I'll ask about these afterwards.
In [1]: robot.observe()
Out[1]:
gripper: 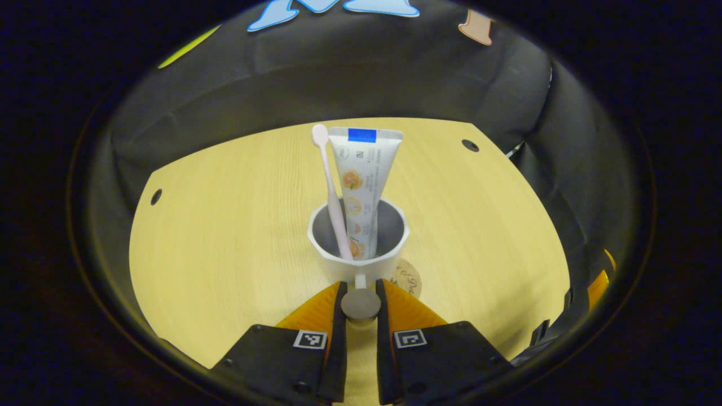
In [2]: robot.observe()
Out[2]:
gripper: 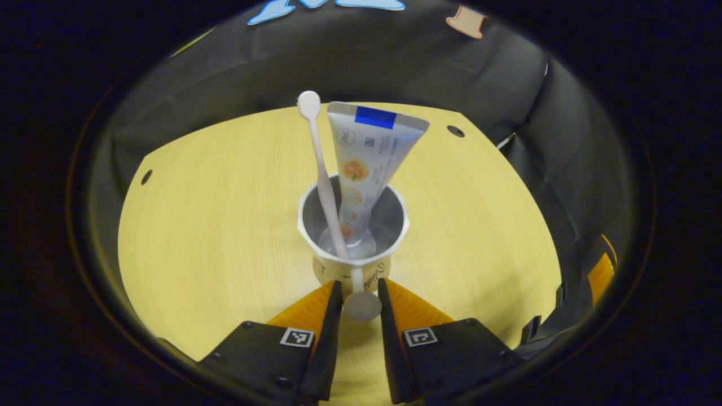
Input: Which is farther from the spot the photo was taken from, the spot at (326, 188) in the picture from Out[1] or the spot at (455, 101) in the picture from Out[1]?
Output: Between the spot at (326, 188) in the picture from Out[1] and the spot at (455, 101) in the picture from Out[1], the more distant from the lens is the spot at (455, 101) in the picture from Out[1].
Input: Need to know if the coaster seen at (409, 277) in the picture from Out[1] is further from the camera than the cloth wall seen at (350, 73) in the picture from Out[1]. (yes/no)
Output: no
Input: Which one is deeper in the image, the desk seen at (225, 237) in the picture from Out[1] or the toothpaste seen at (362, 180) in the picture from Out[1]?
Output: Comparing how far the toothpaste seen at (362, 180) in the picture from Out[1] and the desk seen at (225, 237) in the picture from Out[1] are from the camera, the farther is the desk.
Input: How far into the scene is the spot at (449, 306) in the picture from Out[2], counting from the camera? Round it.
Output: The distance between the camera and the spot at (449, 306) in the picture from Out[2] comes out to 19 centimetres.
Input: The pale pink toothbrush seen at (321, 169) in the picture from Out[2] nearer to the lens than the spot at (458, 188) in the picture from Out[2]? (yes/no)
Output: yes
